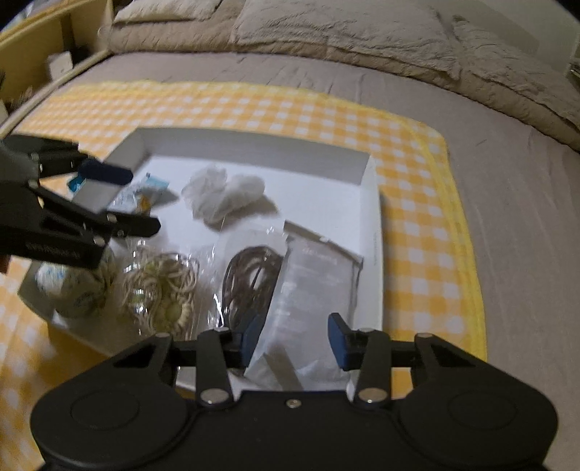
[request] Give the depth of the yellow checked cloth seen at x=417, y=203 relative to the camera. Use a full sentence.
[reply] From the lens, the yellow checked cloth seen at x=417, y=203 is about 0.322 m away.
[request] Depth-wise, which is further back, the bed seen at x=508, y=203 or the surface at x=96, y=298? Use a full sentence.
[reply] Ranking the bed seen at x=508, y=203 and the surface at x=96, y=298 by depth, the farther comes out as the bed seen at x=508, y=203.
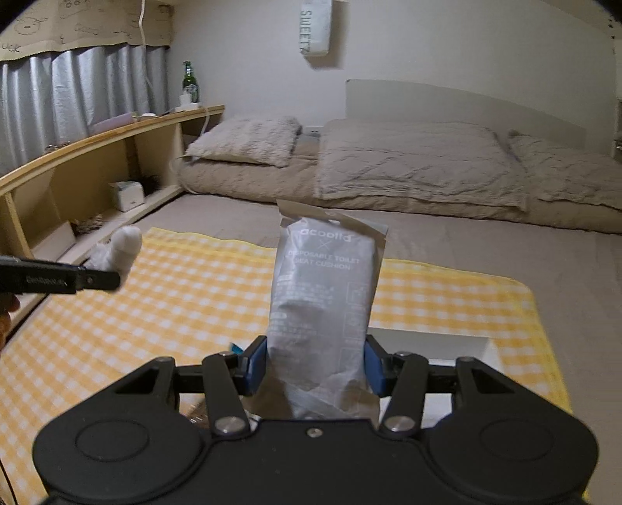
[request] Give the depth of the surface at x=437, y=266 relative to the camera. Use a full sentence.
[reply] From the lens, the surface at x=437, y=266 is about 0.587 m away.
[request] Depth-wise, which is further back, the white shallow box seen at x=467, y=346 or the surface at x=346, y=123? Use a full sentence.
[reply] Ranking the white shallow box seen at x=467, y=346 and the surface at x=346, y=123 by depth, the farther comes out as the surface at x=346, y=123.
